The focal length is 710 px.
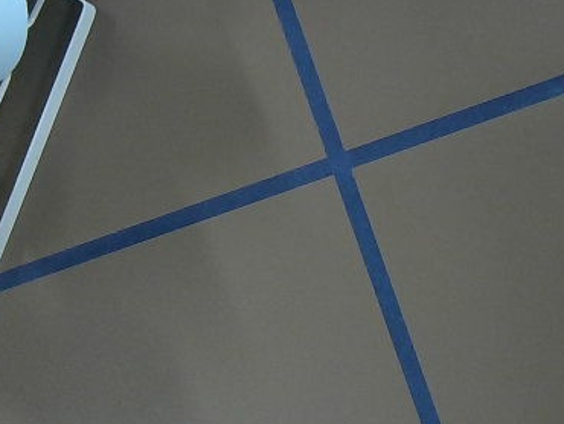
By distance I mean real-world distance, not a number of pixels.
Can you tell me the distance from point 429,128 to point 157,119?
0.147 meters

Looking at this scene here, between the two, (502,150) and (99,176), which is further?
(99,176)

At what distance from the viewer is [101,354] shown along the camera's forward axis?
1.308 feet

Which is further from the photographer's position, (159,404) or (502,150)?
(159,404)

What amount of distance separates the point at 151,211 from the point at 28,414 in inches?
5.18

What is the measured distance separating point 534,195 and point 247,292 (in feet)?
0.527

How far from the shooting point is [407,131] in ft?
1.223

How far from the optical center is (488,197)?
37.0cm

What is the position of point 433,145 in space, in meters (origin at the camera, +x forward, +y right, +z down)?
(0.372, 0.081, -0.035)

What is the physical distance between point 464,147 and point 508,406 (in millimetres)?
138

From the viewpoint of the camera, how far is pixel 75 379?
0.401 metres

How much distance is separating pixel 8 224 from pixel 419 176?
0.738 feet

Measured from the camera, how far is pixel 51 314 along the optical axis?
0.401m

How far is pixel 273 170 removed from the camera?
382 millimetres

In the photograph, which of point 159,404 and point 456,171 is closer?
point 456,171

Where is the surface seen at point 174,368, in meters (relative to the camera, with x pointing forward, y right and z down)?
(0.394, -0.058, 0.084)

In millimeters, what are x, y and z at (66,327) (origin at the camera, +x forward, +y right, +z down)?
(400, -118, 63)

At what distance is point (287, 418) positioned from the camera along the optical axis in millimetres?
389

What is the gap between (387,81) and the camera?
1.222ft

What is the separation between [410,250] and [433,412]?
3.39 inches

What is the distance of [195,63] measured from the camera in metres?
0.384
